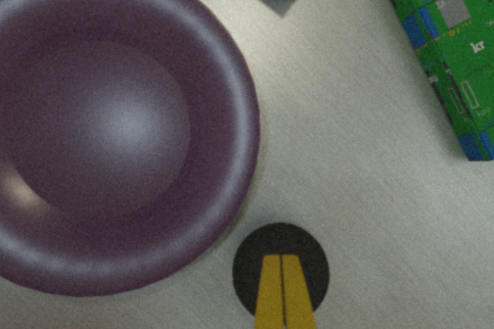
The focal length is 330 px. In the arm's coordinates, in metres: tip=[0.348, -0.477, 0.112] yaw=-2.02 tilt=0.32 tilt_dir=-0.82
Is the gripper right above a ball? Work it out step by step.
Ball: pixel (279, 244)
Going straight down, the gripper lands at: (272, 245)
Error right in the image ≈ 0.003 m
Error up in the image ≈ 0.000 m
Image right, in the arm's axes = (cos(yaw), sin(yaw)) = (cos(-2.02), sin(-2.02)) = (-0.434, -0.901)
Image up, in the arm's axes = (-sin(yaw), cos(yaw)) = (0.901, -0.434)
Move = error right * image right + error up * image up = 0.003 * (-0.434, -0.901) + 0.000 * (0.901, -0.434) = (-0.001, -0.003) m
New position = tip + move = (0.348, -0.477) + (-0.001, -0.003) = (0.347, -0.480) m
Distance to move = sqrt((-0.001)^2 + (-0.003)^2) = 0.003 m
Lined up (within 0.02 m)? 0.003 < 0.02, so yes
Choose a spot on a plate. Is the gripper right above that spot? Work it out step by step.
Plate: pixel (88, 131)
Going straight down, the gripper lands at: (272, 245)
Error right in the image ≈ -0.083 m
Error up in the image ≈ 0.049 m
Image right, in the arm's axes = (cos(yaw), sin(yaw)) = (cos(-2.02), sin(-2.02)) = (-0.434, -0.901)
Image up, in the arm's axes = (-sin(yaw), cos(yaw)) = (0.901, -0.434)
Move = error right * image right + error up * image up = -0.083 * (-0.434, -0.901) + 0.049 * (0.901, -0.434) = (0.080, 0.054) m
New position = tip + move = (0.348, -0.477) + (0.080, 0.054) = (0.428, -0.423) m
Distance to move = sqrt(0.080^2 + 0.054^2) = 0.097 m
Lined up (within 0.02 m)? 0.097 >= 0.02, so no
